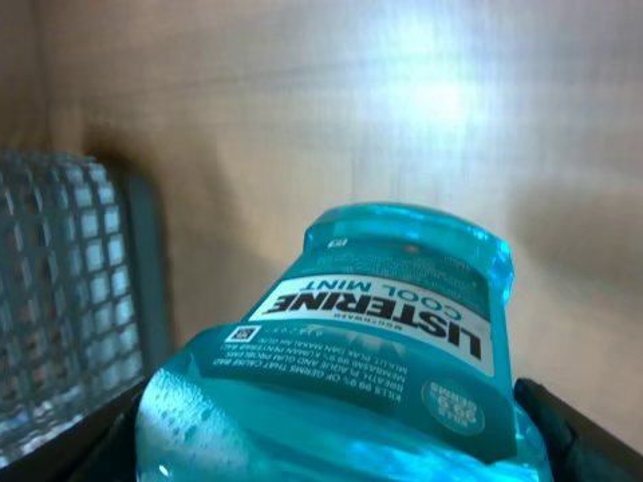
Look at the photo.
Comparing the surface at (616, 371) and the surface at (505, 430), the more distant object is the surface at (616, 371).
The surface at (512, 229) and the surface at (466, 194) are 1.2 inches apart.
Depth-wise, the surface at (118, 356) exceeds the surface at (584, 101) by 12.2 inches.
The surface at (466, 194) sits 9.4 inches from the camera.
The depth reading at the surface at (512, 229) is 8.8 inches.
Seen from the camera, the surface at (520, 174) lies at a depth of 8.5 inches.
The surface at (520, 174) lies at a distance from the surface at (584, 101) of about 1.7 inches.
